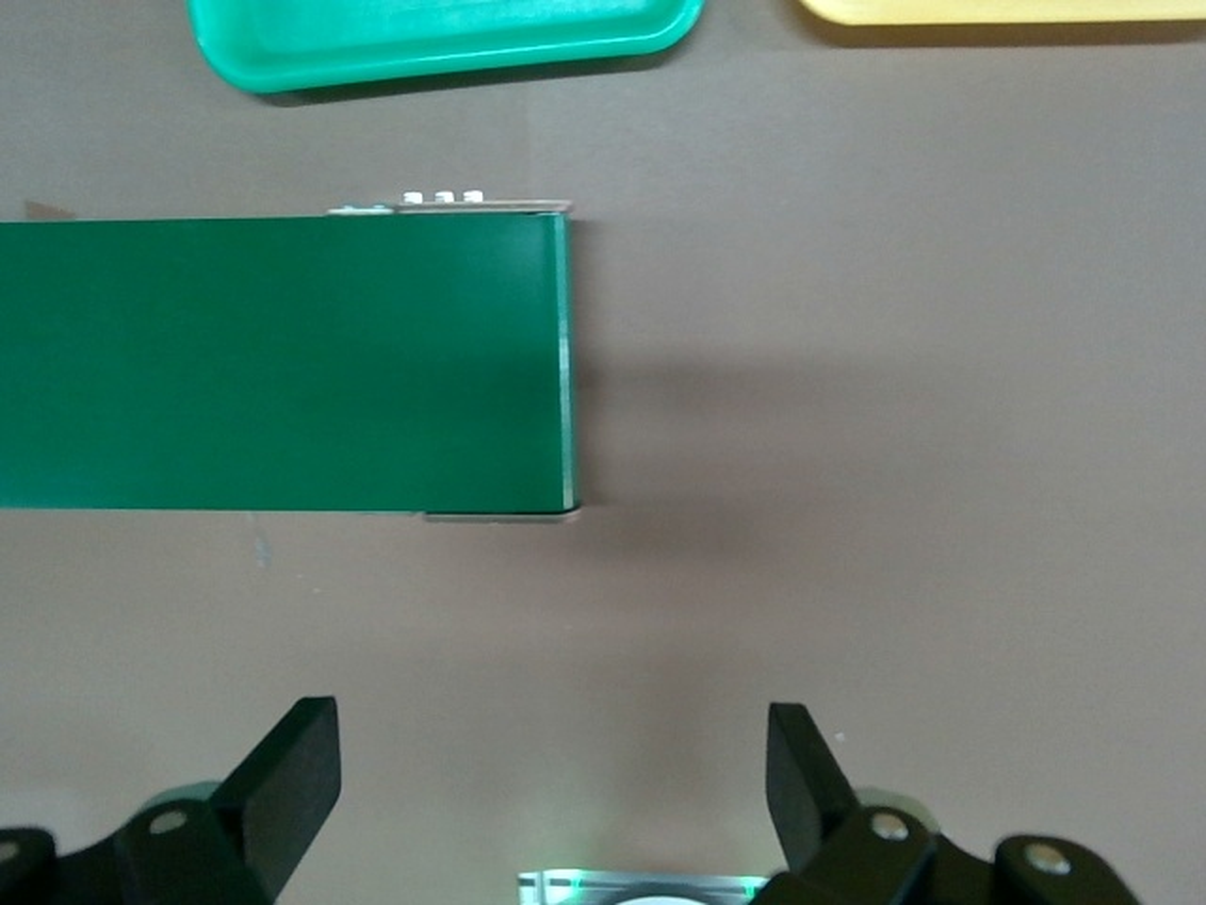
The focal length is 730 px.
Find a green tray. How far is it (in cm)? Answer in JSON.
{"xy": [266, 46], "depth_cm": 37.7}
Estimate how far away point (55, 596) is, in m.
0.495
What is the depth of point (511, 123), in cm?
38.7
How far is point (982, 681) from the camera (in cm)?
47.9
